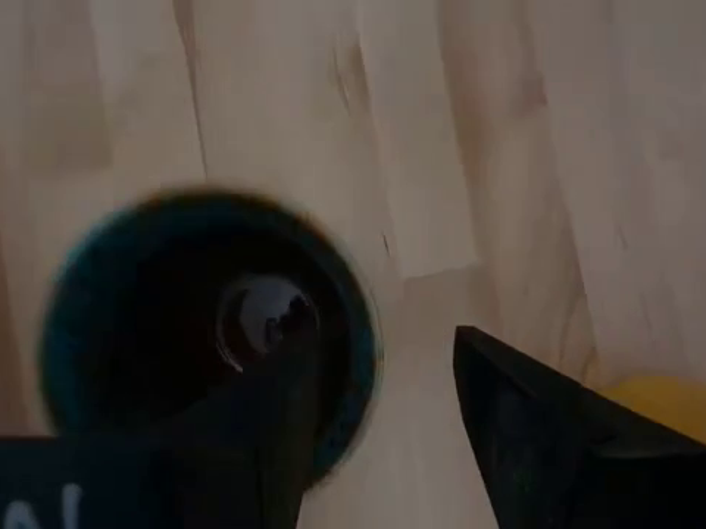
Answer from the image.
What is the direct line distance between the surface at (490, 391) and the surface at (349, 460)? Use inches. A rough figure will do. Just the number.
7
What is the direct line distance between the surface at (133, 65) and the surface at (681, 240)? Use inches. A rough figure will do. Just the number.
12
What is the direct line distance between the surface at (515, 360) and the surface at (459, 68)? Use inches. A rough figure will do. Just the number.
8
What's the distance from my viewpoint to the surface at (490, 391)? Use inches. A rough figure will do. Just the number.
3
Give me the depth of the surface at (133, 65). Use inches. A rough figure will do. Just the number.
10
Looking at this photo, is the surface at (294, 400) or the surface at (681, 240) farther from where the picture was taken?
surface at (681, 240)
How far is the surface at (459, 68) from where the picture was taken? Use inches. A rough figure will do. Just the number.
10
